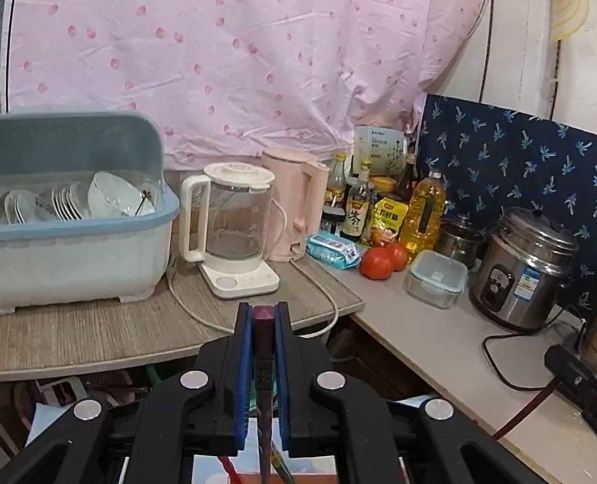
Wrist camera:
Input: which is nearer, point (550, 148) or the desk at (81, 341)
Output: desk at (81, 341)
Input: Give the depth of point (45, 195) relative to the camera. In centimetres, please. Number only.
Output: 55.0
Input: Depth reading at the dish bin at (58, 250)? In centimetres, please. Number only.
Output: 42.4
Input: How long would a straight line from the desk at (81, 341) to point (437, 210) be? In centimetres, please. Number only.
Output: 89.9
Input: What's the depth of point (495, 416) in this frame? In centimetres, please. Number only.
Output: 49.6
